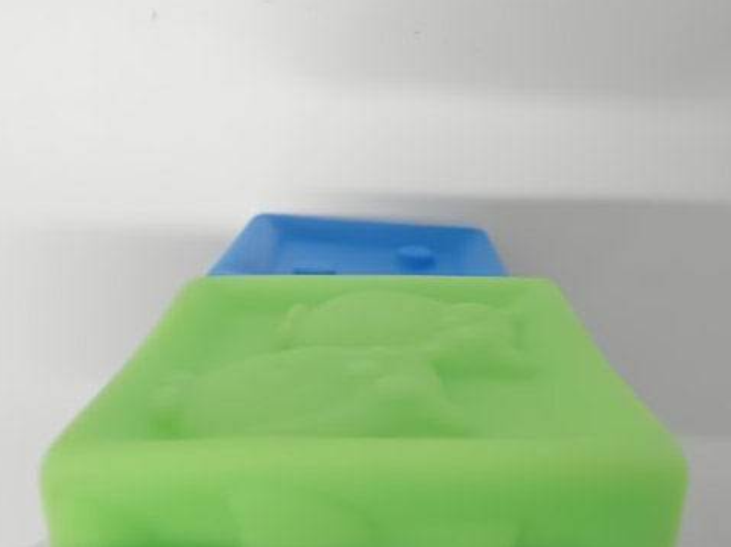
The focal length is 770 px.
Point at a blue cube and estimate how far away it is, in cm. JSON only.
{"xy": [277, 242], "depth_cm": 16.3}
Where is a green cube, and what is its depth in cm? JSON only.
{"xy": [327, 462], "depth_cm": 6.9}
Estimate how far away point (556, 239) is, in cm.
17.7
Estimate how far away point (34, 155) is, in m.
0.172
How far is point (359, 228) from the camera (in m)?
0.173
